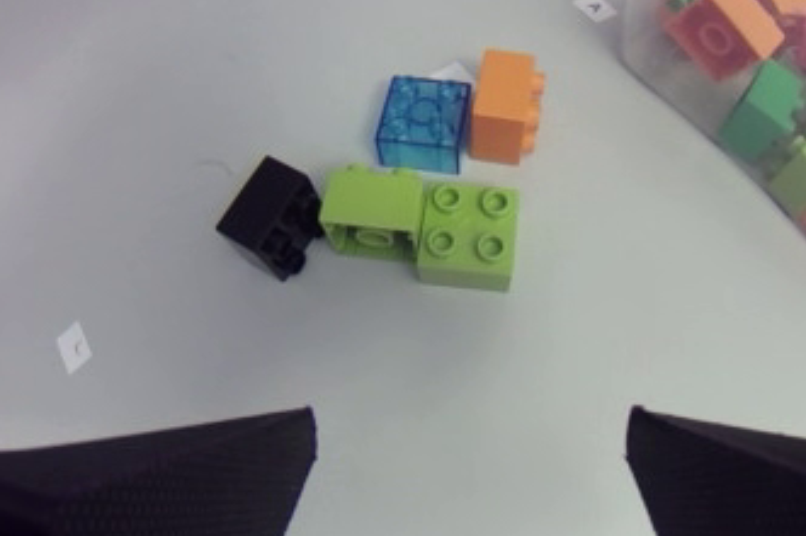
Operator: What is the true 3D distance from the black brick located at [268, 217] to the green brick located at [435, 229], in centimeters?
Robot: 6 cm
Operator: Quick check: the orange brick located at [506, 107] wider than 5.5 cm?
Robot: no
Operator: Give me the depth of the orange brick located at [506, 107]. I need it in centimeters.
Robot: 18 cm
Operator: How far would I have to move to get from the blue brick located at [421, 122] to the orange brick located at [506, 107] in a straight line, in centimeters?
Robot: 3 cm
